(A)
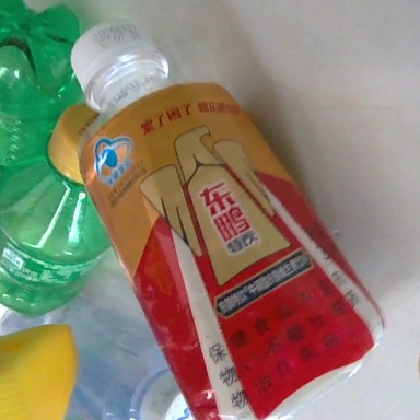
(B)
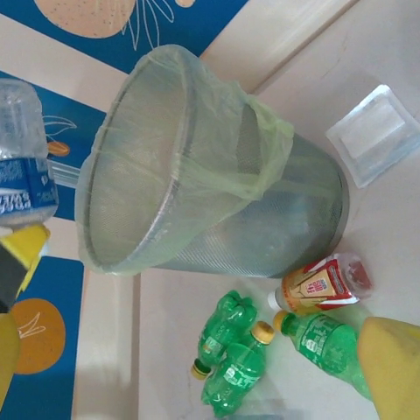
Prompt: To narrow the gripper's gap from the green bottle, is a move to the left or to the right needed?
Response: Right

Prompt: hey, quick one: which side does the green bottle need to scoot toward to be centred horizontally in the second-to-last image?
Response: Right

